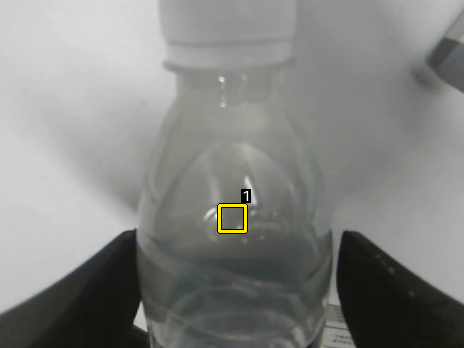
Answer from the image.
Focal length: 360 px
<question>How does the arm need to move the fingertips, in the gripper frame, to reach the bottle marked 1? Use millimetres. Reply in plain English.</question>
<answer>Approximately 2 mm to the left, 6 mm up and 14 mm forward.</answer>
